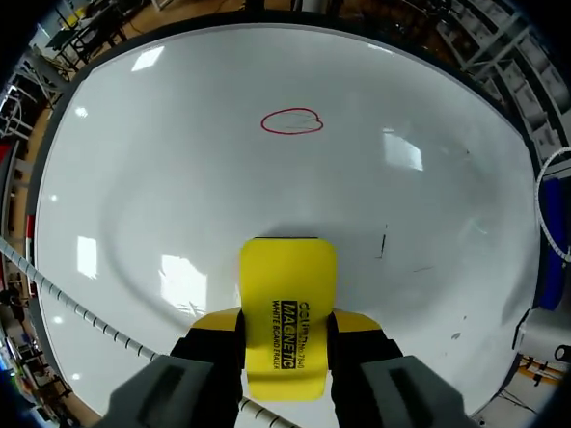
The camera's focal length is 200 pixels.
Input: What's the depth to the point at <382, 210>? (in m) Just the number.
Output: 0.134
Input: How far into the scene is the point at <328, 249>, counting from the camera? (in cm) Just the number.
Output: 9.6
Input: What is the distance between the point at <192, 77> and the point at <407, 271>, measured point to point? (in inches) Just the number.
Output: 9.9
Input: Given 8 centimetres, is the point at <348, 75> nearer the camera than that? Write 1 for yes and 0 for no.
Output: 0
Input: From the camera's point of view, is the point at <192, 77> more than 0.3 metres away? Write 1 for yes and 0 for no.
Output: 0
